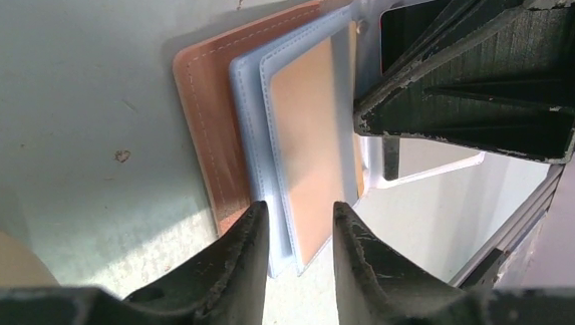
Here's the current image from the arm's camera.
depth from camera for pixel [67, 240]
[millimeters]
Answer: 120 mm.
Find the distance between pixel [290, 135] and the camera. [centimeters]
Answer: 14.9 cm.
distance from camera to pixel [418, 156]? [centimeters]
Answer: 20.9 cm.
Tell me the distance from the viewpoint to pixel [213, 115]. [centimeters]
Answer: 13.5 cm.
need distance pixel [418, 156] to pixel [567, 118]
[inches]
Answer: 3.0 in.
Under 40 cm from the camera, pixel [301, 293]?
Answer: Yes.
